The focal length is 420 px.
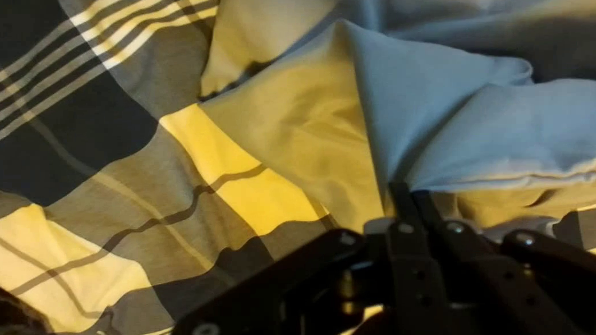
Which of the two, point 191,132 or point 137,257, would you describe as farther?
point 137,257

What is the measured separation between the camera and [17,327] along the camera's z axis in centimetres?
141.2

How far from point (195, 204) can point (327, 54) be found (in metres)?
0.202

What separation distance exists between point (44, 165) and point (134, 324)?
232 millimetres

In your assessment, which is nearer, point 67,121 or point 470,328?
point 470,328

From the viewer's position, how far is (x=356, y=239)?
120 millimetres

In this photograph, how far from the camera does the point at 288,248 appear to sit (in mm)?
436

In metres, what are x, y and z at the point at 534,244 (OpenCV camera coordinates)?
(0.065, 0.021, 0.112)

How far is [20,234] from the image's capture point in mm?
419

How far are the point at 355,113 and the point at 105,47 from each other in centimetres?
17.6

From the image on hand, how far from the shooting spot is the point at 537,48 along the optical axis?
0.257 m

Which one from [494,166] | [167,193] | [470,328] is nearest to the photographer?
[470,328]

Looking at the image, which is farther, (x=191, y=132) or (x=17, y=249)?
(x=17, y=249)

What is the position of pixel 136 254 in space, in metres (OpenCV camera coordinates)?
(-0.163, 0.088, 0.439)

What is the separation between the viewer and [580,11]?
0.236m

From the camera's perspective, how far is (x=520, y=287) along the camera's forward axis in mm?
89

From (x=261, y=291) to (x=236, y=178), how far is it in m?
0.284

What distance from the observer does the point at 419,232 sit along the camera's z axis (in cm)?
12.3

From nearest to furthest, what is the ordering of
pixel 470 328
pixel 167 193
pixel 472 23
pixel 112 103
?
1. pixel 470 328
2. pixel 472 23
3. pixel 112 103
4. pixel 167 193

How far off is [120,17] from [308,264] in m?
0.242

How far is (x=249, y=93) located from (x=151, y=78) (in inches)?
2.99

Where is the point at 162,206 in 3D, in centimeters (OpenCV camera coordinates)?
(-12.2, 3.5, 39.0)

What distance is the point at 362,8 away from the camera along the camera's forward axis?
258 millimetres
